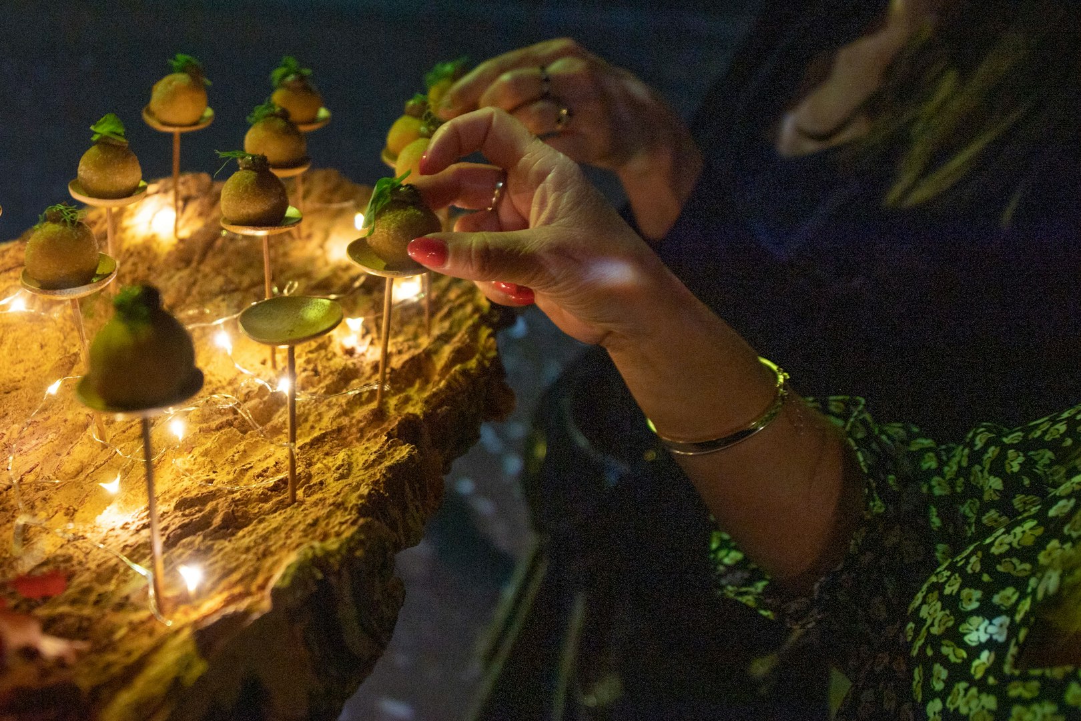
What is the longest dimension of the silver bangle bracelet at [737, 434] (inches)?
Maybe 2.4 inches.
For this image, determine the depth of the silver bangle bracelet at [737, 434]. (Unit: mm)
Maybe 462 millimeters.
